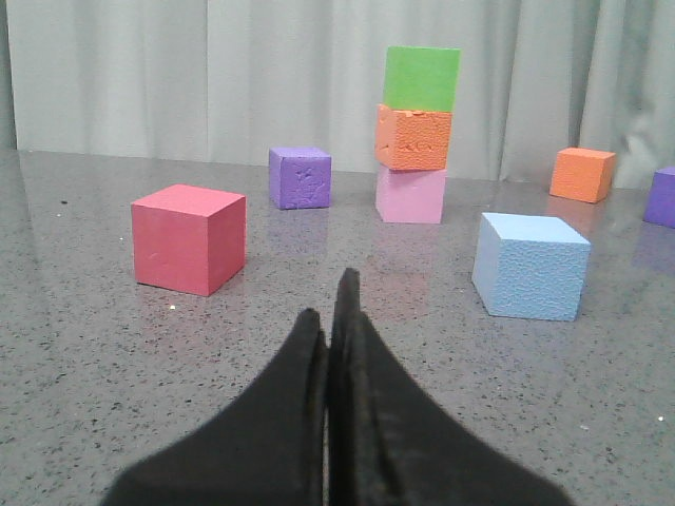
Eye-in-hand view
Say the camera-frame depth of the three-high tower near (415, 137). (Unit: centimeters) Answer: about 52.0 centimeters
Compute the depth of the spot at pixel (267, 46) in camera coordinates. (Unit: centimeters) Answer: about 73.9 centimeters
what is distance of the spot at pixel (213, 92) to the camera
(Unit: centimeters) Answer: about 75.6 centimeters
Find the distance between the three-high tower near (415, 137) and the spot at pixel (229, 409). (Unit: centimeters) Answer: about 46.9 centimeters
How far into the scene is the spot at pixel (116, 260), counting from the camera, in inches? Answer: about 16.5 inches
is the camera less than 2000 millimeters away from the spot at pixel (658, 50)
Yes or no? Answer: yes
